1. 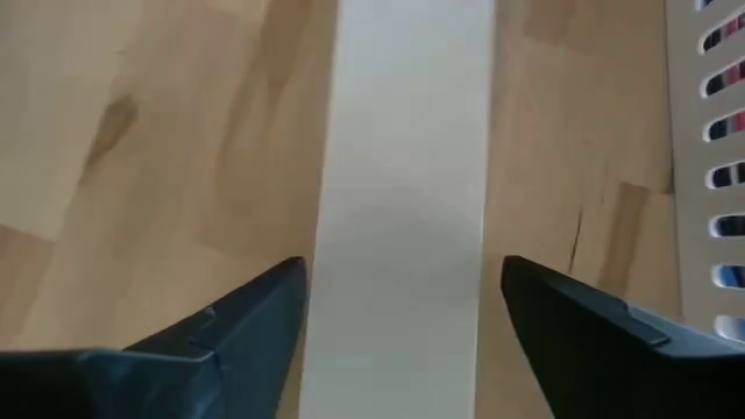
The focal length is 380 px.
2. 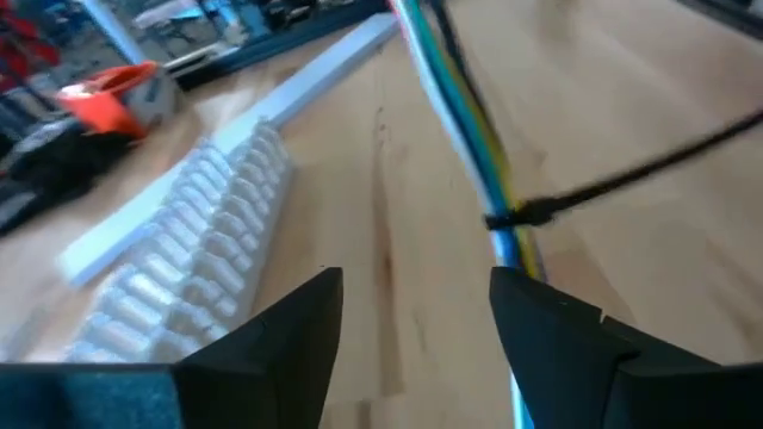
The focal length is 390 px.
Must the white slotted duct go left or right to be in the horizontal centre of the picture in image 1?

Left

